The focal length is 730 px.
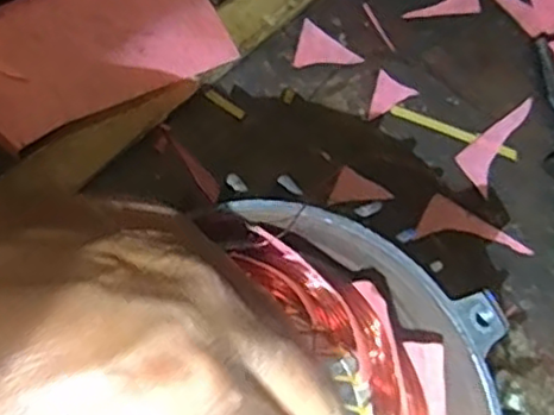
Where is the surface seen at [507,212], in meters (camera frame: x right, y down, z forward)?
(0.122, 0.000, 0.427)

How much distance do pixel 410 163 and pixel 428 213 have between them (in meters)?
0.03

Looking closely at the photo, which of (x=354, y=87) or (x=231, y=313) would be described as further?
(x=354, y=87)

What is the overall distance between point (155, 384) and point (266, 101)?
279mm

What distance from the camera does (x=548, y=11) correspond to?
45.0cm

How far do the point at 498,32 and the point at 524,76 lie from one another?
30mm

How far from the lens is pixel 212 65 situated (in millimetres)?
394

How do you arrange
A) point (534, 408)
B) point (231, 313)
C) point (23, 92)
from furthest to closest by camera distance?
point (534, 408) > point (23, 92) > point (231, 313)

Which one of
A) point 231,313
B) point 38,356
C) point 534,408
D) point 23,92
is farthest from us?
point 534,408

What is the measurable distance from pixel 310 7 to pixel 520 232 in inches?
6.61

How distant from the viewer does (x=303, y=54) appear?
0.42 m

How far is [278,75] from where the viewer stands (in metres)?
0.42

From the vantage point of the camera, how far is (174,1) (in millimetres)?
403

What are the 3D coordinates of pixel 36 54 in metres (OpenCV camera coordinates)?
(-0.131, -0.083, 0.376)

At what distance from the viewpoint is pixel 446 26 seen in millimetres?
442

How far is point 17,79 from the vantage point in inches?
14.66

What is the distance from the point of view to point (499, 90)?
0.44m

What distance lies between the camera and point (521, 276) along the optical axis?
16.64 inches

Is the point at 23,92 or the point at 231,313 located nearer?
the point at 231,313

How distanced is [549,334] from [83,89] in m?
0.27

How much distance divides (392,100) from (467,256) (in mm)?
93

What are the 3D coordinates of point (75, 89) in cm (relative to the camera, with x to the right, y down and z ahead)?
(-10.6, -6.2, 37.0)

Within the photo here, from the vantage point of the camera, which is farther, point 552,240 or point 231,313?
point 552,240
